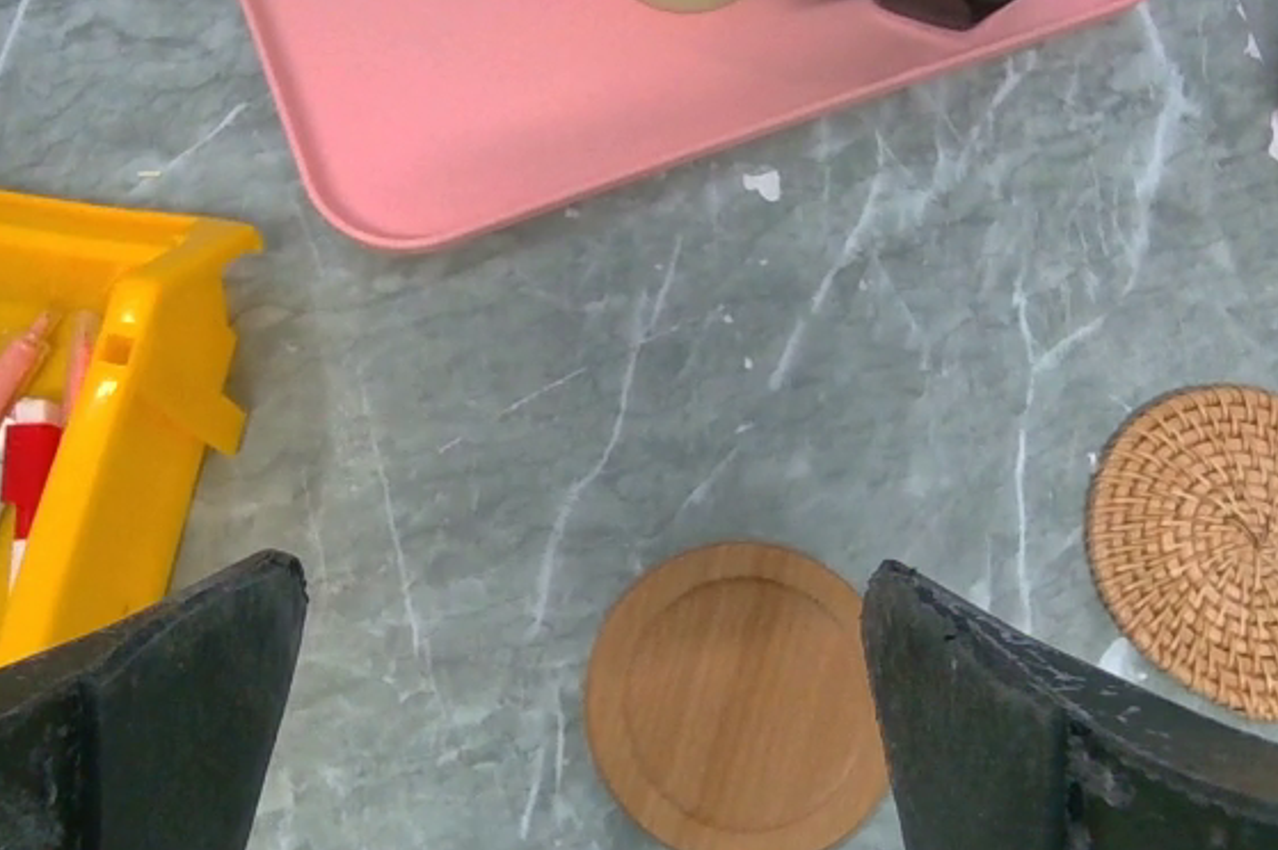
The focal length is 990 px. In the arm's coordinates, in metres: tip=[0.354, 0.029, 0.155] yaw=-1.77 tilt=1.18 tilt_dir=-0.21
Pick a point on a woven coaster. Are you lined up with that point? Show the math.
Woven coaster: pixel (1249, 531)
Where the gripper would land if lowered vertically: (589, 655)
Gap right in the picture ≈ 0.196 m
Gap up in the picture ≈ 0.038 m
Picture right, in the arm's axes = (cos(yaw), sin(yaw)) = (cos(-1.77), sin(-1.77)) = (-0.198, -0.980)
Picture up, in the arm's axes = (-sin(yaw), cos(yaw)) = (0.980, -0.198)
Move = gap right × picture right + gap up × picture up = 0.196 × (-0.198, -0.980) + 0.038 × (0.980, -0.198) = (-0.002, -0.200) m
Goal = tip + move = (0.354, 0.029) + (-0.002, -0.200) = (0.352, -0.171) m
Distance to move = √((-0.002)² + (-0.200)²) = 0.200 m
Lined up (within 0.02 m)? 0.200 ≥ 0.02, so no
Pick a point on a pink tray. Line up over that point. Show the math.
Pink tray: pixel (488, 85)
Where the gripper would land if lowered vertically: (589, 655)
Gap right in the picture ≈ -0.036 m
Gap up in the picture ≈ 0.184 m
Picture right, in the arm's axes = (cos(yaw), sin(yaw)) = (cos(-1.77), sin(-1.77)) = (-0.198, -0.980)
Picture up, in the arm's axes = (-sin(yaw), cos(yaw)) = (0.980, -0.198)
Move = gap right × picture right + gap up × picture up = -0.036 × (-0.198, -0.980) + 0.184 × (0.980, -0.198) = (0.187, -0.001) m
Goal = tip + move = (0.354, 0.029) + (0.187, -0.001) = (0.541, 0.028) m
Distance to move = √(0.187² + (-0.001)²) = 0.187 m
Lined up before moving (within 0.02 m)? 0.187 ≥ 0.02, so no
